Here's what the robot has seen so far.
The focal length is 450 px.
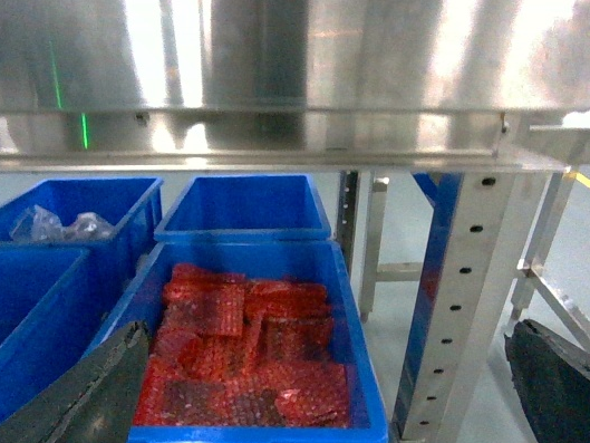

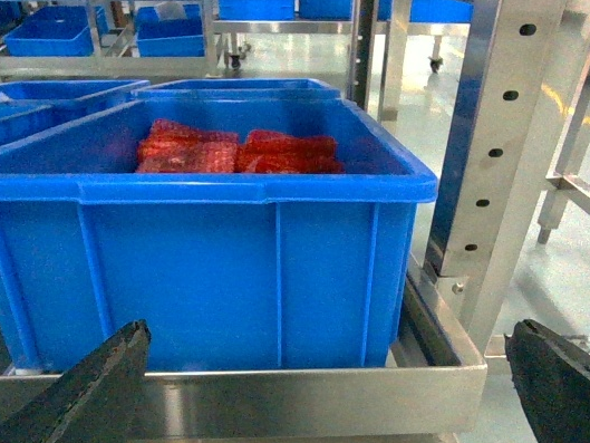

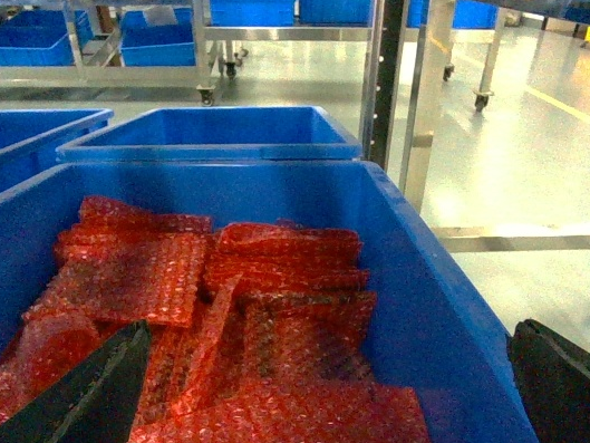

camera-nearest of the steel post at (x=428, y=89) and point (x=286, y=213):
point (x=286, y=213)
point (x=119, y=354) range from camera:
8.2 cm
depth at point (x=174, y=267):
38.9 cm
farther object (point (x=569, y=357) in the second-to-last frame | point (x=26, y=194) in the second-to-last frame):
point (x=26, y=194) in the second-to-last frame
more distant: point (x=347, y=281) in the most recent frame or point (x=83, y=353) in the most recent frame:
point (x=347, y=281) in the most recent frame
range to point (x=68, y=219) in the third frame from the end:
128.6 cm
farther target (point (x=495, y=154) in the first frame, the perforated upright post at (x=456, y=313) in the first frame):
the perforated upright post at (x=456, y=313) in the first frame
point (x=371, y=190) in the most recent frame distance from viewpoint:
42.8 cm
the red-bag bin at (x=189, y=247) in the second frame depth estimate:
30.9 cm
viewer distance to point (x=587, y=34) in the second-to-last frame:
35.5 cm
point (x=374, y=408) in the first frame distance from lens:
46.2 cm
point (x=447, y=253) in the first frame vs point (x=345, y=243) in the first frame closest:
point (x=447, y=253) in the first frame
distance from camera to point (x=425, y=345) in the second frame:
41.1 cm
